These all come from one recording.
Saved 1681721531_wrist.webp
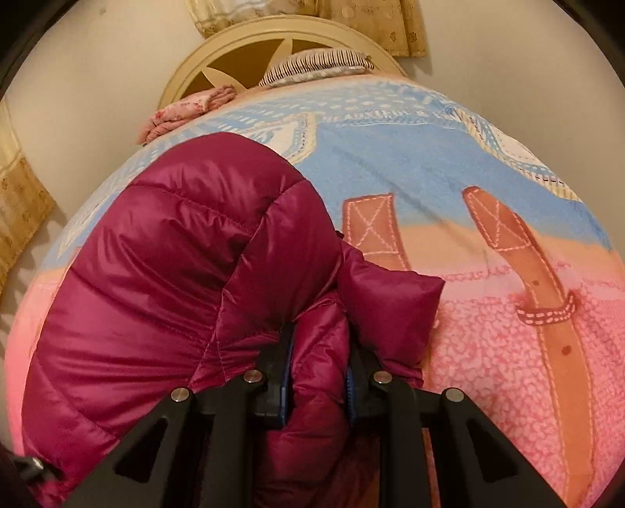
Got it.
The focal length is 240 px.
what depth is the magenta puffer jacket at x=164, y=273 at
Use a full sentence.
In this image, the depth of the magenta puffer jacket at x=164, y=273 is roughly 7.6 centimeters.
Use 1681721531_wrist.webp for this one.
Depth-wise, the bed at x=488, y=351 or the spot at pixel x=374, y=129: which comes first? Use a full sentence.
Depth-wise, of the bed at x=488, y=351 and the spot at pixel x=374, y=129, the nearer is the bed at x=488, y=351.
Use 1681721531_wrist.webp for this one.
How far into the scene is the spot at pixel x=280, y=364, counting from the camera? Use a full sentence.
The spot at pixel x=280, y=364 sits 7.6 centimeters from the camera.
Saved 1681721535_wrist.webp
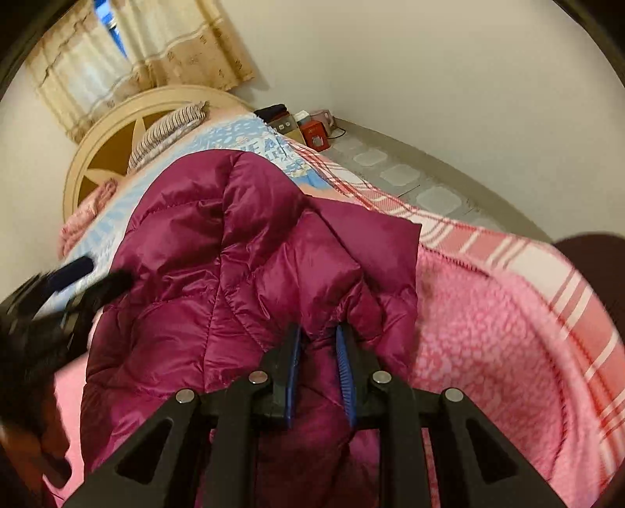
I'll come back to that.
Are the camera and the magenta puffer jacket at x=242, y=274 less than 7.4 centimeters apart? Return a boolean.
False
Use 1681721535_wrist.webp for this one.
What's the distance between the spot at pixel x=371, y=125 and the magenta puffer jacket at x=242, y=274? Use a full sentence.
Between the spot at pixel x=371, y=125 and the magenta puffer jacket at x=242, y=274, the distance is 159.2 centimeters.
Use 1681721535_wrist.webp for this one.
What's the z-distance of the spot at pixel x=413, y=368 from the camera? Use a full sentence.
Looking through the camera, the spot at pixel x=413, y=368 is about 12.0 centimeters away.
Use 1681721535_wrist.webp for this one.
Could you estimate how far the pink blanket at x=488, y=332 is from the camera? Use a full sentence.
In camera coordinates, the pink blanket at x=488, y=332 has a depth of 10.9 centimeters.
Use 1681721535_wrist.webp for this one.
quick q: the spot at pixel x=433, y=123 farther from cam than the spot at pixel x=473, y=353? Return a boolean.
True
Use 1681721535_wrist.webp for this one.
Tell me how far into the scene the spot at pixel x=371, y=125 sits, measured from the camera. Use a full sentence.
Measured from the camera, the spot at pixel x=371, y=125 is 134.2 centimeters away.
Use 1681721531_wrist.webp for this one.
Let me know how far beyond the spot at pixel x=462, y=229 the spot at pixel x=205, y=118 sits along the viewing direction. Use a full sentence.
The depth offset of the spot at pixel x=205, y=118 relative to the spot at pixel x=462, y=229 is 66.7 centimeters.
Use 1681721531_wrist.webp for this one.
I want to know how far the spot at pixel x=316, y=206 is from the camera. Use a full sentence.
The spot at pixel x=316, y=206 has a depth from the camera of 10.4 centimeters.
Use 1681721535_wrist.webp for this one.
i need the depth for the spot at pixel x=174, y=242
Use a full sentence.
The estimated depth of the spot at pixel x=174, y=242 from the camera is 12.0 centimeters.
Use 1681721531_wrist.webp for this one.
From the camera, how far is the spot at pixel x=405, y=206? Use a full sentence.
Measured from the camera, the spot at pixel x=405, y=206 is 18.9 centimeters away.
